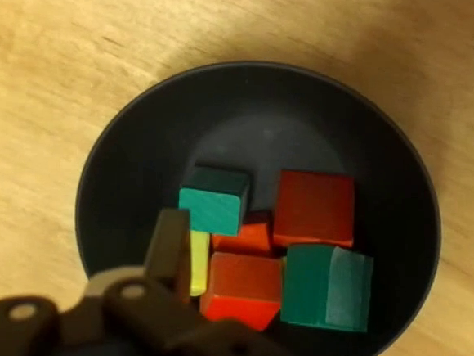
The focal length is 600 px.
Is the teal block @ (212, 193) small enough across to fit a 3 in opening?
Yep.
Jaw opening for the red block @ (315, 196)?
1.6 in.
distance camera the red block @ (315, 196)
12.4 in.
